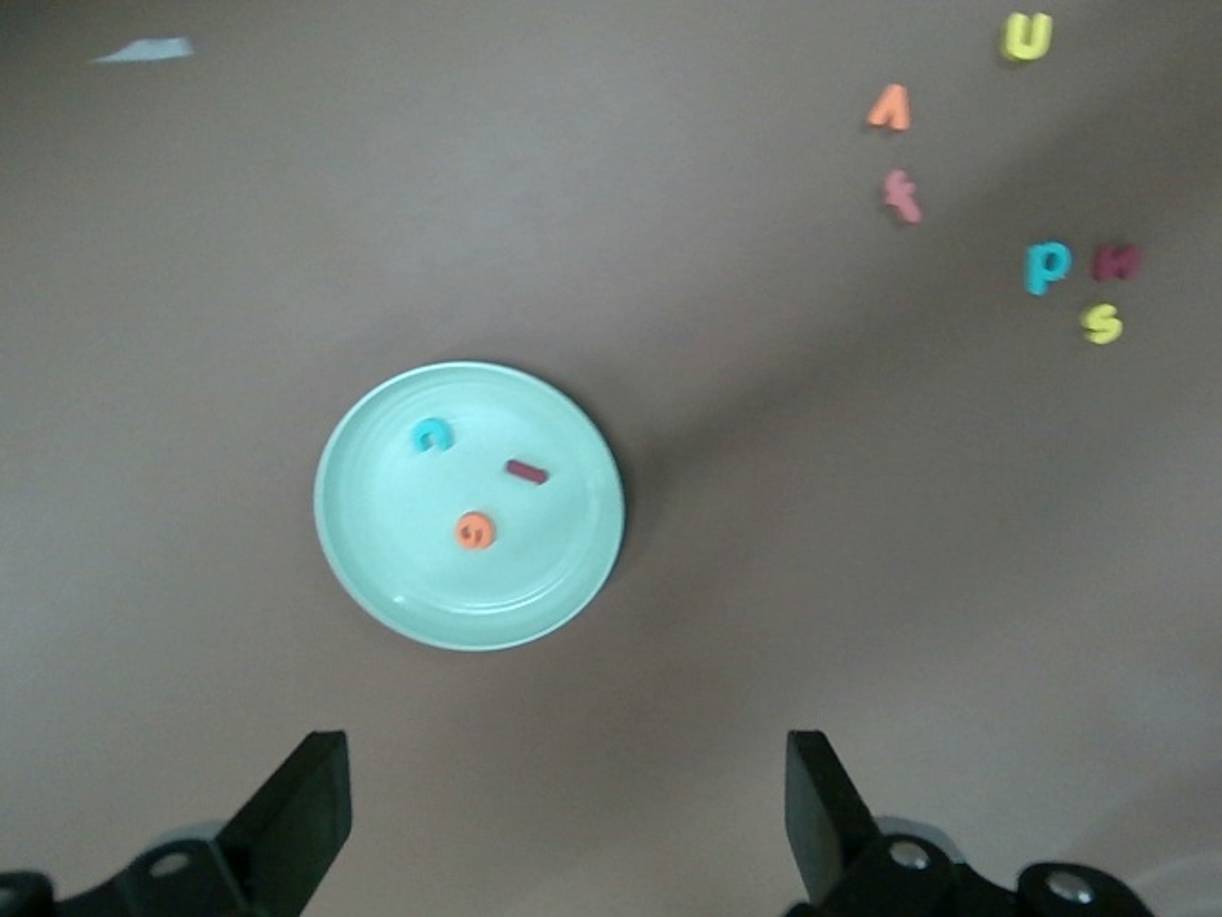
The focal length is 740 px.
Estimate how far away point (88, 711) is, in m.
0.530
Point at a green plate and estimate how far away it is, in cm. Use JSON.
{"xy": [417, 457], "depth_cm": 48.9}
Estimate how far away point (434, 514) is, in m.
0.499
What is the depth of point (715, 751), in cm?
56.4
